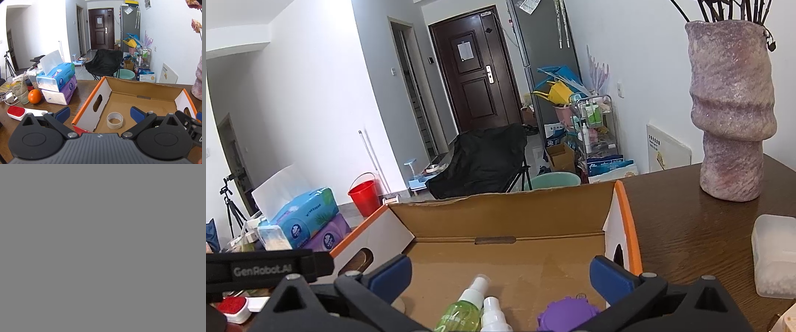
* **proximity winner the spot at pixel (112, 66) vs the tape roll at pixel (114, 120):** the tape roll at pixel (114, 120)
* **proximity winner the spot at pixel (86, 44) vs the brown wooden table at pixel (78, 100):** the brown wooden table at pixel (78, 100)
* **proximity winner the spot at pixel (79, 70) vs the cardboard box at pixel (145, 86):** the cardboard box at pixel (145, 86)
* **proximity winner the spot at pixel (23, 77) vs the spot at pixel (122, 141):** the spot at pixel (122, 141)
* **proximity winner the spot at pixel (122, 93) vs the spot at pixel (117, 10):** the spot at pixel (122, 93)
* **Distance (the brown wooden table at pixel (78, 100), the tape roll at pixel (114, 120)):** 16 centimeters
